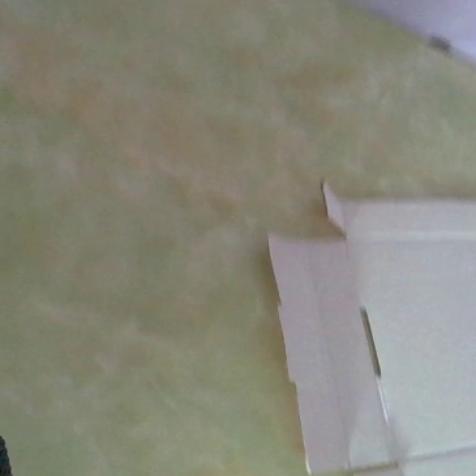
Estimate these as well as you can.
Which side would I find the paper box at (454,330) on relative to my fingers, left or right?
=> Right
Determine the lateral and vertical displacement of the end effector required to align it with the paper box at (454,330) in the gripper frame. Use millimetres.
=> 121 mm right / 110 mm down
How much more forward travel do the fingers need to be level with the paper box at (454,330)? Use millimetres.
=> 188 mm
